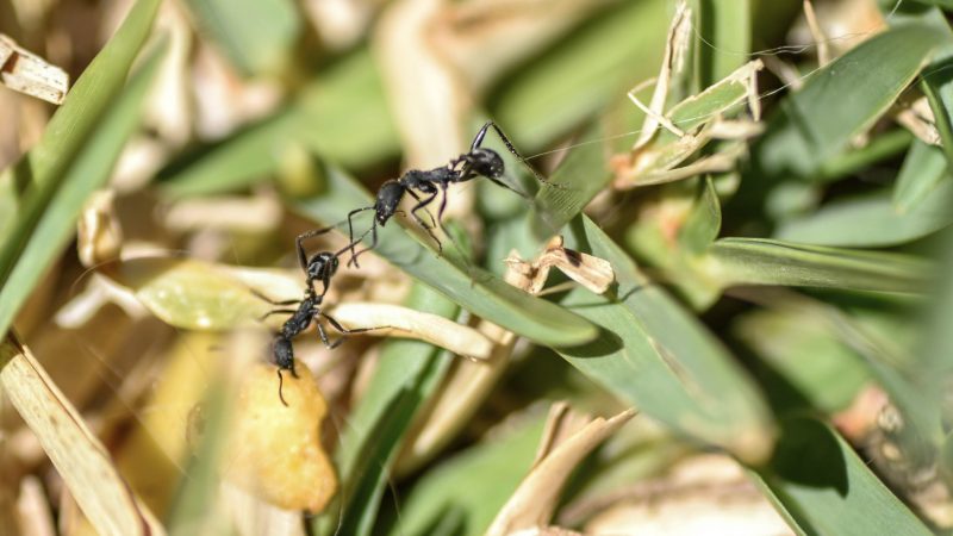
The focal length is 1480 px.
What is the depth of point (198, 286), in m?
0.074
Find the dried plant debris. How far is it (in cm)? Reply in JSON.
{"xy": [413, 326], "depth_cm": 6.8}
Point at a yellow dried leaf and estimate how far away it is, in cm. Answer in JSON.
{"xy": [280, 441], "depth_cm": 6.5}
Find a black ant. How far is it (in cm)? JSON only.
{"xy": [434, 186], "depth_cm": 7.9}
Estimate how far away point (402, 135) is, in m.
0.084
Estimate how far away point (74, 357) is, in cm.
7.6
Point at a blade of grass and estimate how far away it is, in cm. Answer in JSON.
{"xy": [449, 272], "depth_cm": 6.6}
